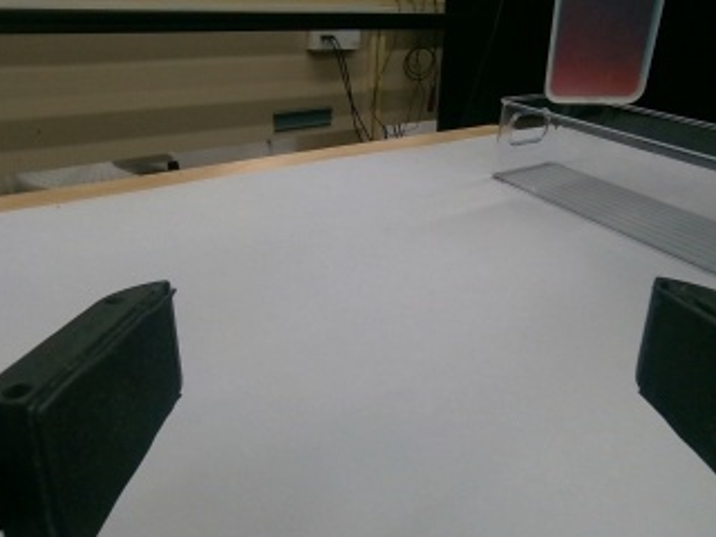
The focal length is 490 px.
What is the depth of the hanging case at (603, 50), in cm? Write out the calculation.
True size ≈ 7.4 cm
Opposite edges: (550, 46), (653, 55)
Apparent size = √((653 − 550)² + (55 − 46)²) = 103 px
Depth = focal length × true size / apparent size = 490 × 7.4 / 103 = 35.2 cm
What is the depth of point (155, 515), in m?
0.163
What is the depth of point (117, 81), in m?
1.238
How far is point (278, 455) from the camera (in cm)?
18.6
